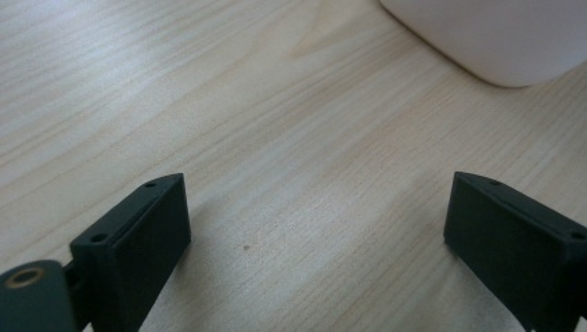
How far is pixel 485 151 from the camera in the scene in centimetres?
11.8

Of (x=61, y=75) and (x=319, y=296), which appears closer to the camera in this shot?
(x=319, y=296)

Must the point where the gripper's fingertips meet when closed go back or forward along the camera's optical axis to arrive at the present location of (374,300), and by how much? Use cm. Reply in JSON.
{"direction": "back", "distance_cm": 2.2}

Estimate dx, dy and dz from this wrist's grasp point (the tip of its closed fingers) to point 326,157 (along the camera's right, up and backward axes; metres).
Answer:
(0.002, 0.010, -0.002)

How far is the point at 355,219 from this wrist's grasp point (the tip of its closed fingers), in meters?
0.019

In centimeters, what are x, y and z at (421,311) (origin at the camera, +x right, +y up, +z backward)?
(3.9, -4.4, -8.9)

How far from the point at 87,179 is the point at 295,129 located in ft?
0.260

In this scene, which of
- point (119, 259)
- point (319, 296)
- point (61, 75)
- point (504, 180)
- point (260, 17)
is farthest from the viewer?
point (260, 17)

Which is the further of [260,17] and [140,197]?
[260,17]

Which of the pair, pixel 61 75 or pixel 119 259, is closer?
pixel 119 259

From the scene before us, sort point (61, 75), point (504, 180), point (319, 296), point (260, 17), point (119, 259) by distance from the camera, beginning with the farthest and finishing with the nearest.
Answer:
point (260, 17) → point (61, 75) → point (504, 180) → point (319, 296) → point (119, 259)

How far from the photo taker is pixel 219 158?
0.114 m

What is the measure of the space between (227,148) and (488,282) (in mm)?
92

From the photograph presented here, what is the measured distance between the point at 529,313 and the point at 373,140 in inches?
2.82

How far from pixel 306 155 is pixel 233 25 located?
3.29 inches

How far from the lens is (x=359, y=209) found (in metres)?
0.105

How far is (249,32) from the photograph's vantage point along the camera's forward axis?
0.149 m

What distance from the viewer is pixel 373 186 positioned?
0.109 m

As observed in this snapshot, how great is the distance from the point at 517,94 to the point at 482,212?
9.0 centimetres

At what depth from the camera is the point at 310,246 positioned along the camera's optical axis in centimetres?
9.8

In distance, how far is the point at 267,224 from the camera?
0.102m

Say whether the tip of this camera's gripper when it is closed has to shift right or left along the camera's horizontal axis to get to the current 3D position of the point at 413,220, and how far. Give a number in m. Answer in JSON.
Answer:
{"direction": "right", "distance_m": 0.031}

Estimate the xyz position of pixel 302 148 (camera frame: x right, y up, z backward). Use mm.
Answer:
(4, 6, -116)

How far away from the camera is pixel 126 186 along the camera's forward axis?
0.352 ft

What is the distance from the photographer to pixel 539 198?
108mm

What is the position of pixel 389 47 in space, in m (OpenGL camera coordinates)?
(0.048, 0.057, -0.145)
